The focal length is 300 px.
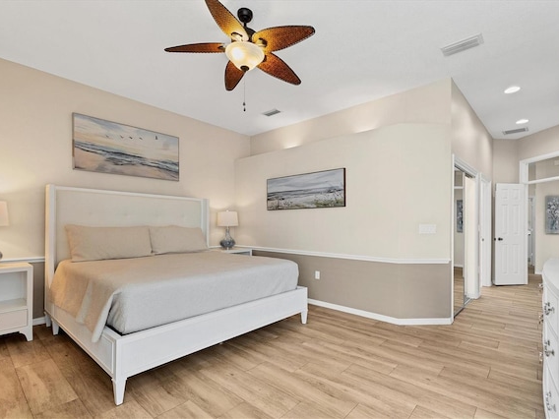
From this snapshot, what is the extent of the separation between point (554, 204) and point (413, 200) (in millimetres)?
5078

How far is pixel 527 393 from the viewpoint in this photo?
203 centimetres

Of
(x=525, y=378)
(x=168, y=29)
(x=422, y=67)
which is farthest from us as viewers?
(x=422, y=67)

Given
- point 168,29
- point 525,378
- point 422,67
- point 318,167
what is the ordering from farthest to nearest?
point 318,167 > point 422,67 > point 168,29 > point 525,378

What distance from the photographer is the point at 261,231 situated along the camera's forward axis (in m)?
5.03

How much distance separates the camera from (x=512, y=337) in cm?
302

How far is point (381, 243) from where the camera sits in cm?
357

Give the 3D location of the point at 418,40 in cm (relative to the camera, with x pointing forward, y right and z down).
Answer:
(271, 127, -154)

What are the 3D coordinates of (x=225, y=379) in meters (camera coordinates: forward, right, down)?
(2.28, -0.40, 1.27)

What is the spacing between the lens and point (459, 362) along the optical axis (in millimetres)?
2493

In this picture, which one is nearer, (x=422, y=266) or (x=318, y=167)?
(x=422, y=266)

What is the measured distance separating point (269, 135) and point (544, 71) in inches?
150

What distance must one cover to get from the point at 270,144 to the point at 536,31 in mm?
3757

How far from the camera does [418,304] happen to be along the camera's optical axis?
11.2ft

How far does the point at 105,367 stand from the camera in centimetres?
206

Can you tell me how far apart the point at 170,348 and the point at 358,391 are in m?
1.38

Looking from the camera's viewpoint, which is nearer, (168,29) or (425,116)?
(168,29)

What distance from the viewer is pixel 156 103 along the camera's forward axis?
4.32 metres

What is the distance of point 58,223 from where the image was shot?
3416 millimetres

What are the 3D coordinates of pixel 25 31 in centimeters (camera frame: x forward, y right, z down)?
(274, -226, -158)

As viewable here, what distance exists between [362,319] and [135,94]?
408 centimetres

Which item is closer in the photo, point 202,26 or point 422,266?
point 202,26

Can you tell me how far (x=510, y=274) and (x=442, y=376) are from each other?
432cm
